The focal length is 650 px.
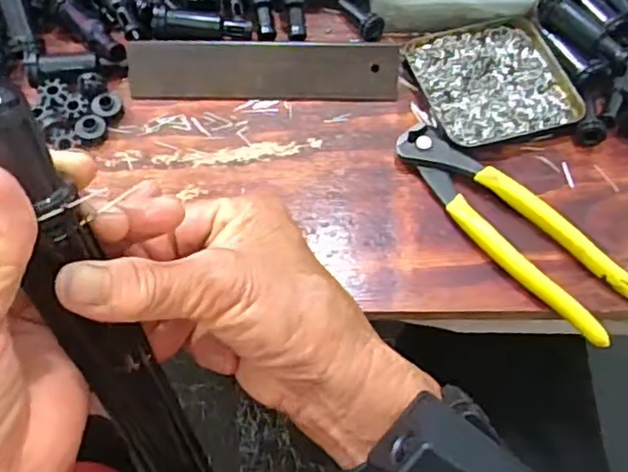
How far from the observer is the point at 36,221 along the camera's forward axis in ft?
0.701

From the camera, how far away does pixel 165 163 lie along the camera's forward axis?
410 mm

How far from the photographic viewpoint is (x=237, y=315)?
23.9 centimetres

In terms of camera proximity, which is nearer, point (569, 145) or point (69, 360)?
point (69, 360)

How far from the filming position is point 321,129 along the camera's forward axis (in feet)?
1.391

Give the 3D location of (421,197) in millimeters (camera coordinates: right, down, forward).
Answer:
(67, -24, 402)

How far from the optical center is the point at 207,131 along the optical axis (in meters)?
0.421

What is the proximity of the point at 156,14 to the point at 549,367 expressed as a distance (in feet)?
1.373

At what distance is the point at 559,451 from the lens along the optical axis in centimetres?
53.3

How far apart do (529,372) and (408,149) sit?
28.2 centimetres

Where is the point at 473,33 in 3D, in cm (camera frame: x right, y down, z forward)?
(11.1, -14.1, 45.3)

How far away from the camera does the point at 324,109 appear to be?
432mm

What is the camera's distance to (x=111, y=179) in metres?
0.406

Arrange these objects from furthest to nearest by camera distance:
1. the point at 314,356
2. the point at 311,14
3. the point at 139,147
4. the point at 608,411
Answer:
the point at 608,411, the point at 311,14, the point at 139,147, the point at 314,356

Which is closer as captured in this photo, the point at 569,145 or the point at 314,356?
the point at 314,356

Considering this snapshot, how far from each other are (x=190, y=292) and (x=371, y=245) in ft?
0.572

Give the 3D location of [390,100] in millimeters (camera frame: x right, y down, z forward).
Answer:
(51, -91, 436)

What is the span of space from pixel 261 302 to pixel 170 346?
6.6 cm

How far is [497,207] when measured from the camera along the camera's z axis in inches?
15.63

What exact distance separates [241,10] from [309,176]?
13.9cm

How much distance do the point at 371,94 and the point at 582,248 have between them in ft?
0.547

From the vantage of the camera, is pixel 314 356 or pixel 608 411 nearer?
pixel 314 356

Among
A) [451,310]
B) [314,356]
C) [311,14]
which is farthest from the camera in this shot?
[311,14]
